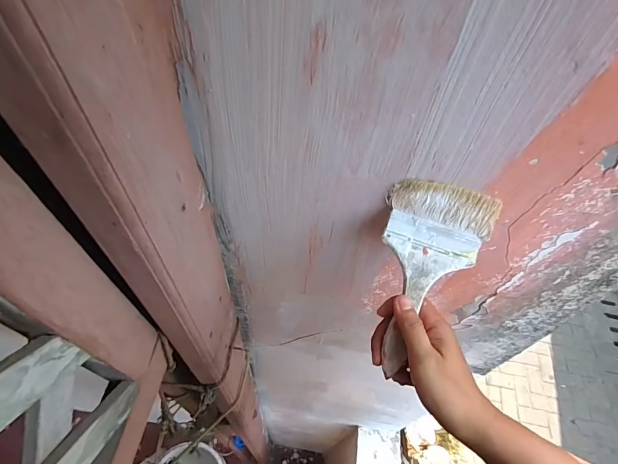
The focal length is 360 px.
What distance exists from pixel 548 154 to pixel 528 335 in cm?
36.2

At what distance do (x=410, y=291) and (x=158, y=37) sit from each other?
29.8cm

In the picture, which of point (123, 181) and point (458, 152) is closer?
point (123, 181)

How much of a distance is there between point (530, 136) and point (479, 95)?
6.1 cm

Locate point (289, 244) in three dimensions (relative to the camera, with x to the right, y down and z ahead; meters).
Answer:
(-0.025, 0.016, 0.470)

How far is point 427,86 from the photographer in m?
0.268

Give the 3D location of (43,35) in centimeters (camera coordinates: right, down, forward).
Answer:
(-11.2, -8.2, 15.4)

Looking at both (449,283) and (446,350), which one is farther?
(449,283)

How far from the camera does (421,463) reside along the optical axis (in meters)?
2.281

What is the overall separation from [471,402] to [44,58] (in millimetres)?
369

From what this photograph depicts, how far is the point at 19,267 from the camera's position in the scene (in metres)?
0.221

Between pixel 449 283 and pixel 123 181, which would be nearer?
pixel 123 181

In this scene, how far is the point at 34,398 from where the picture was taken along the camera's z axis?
25.3 centimetres

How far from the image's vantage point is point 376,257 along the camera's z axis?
1.519 ft

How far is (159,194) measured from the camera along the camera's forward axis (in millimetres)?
280

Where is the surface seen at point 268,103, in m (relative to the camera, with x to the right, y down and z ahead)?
(-0.034, -0.107, 0.303)

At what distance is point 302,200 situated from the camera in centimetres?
39.5

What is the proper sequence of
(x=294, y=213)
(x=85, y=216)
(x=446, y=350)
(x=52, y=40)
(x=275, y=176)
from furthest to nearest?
(x=294, y=213), (x=275, y=176), (x=446, y=350), (x=85, y=216), (x=52, y=40)

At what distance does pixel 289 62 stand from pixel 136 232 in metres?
0.169

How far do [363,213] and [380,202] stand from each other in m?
0.026

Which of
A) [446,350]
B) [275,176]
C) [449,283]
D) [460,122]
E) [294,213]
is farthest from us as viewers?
[449,283]

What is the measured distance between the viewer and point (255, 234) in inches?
18.31

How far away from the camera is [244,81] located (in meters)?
0.290
